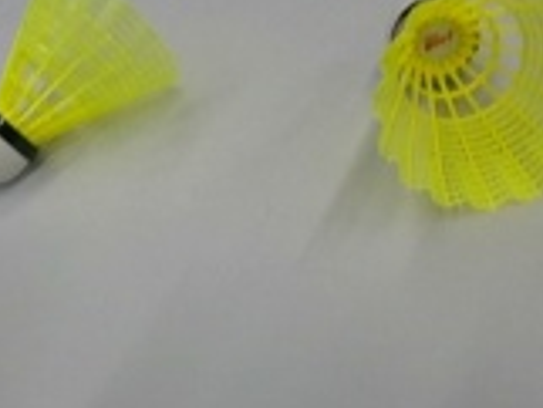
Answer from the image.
### Compare the depth of the surface at (x=129, y=153) and the surface at (x=406, y=271). Which is farther? Tell me briefly.
Farther: the surface at (x=129, y=153)

### Which lies at the greater depth: the surface at (x=541, y=227) or the surface at (x=254, y=180)? Tell me briefly.
It's the surface at (x=254, y=180).

### how far away is the surface at (x=5, y=288) from the camera in this shot
A rough figure will do. Tell me briefly.
Depth: 23 centimetres.

### Guess how far the surface at (x=436, y=136) is from the lens. A rough figure will do. Tell me briefly.
22 centimetres or so.

### Let me know the depth of the surface at (x=8, y=254). A rough figure will do. Tell me briefly.
The surface at (x=8, y=254) sits about 24 centimetres away.

### If you measured straight from the surface at (x=129, y=153) to the surface at (x=5, y=288) with a ruler, what would you get? A rough figure will do. Tell me briefly.
About 7 centimetres, straight-line.

